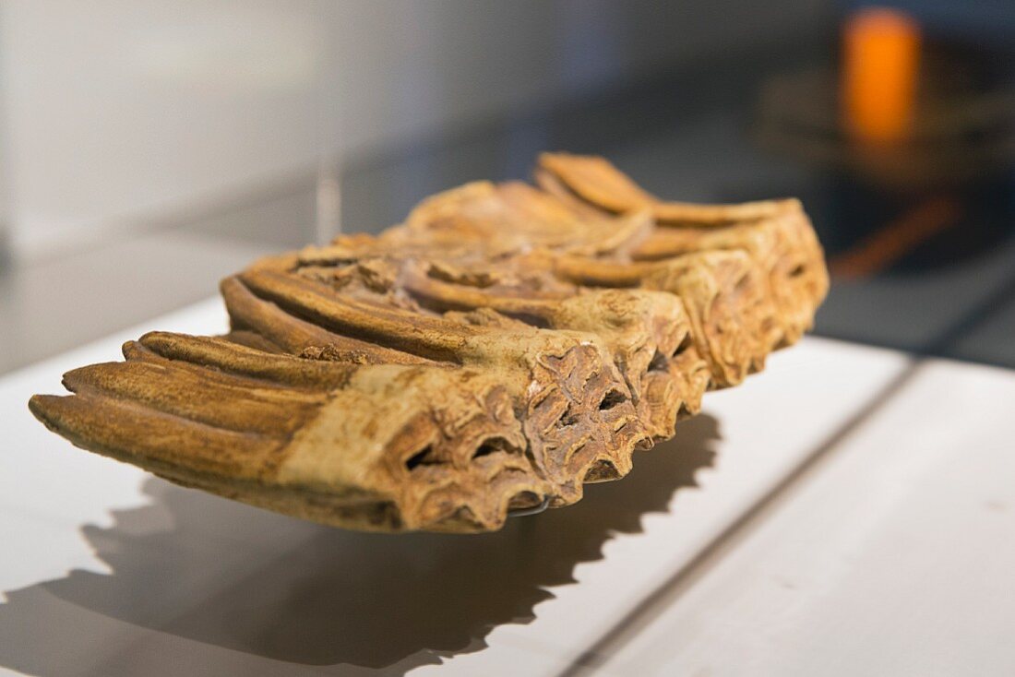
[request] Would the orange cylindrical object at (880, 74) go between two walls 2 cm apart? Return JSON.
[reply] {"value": false}
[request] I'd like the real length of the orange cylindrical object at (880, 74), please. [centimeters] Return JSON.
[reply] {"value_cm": 7.0}
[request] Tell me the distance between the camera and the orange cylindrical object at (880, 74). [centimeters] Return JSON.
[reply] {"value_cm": 110.8}
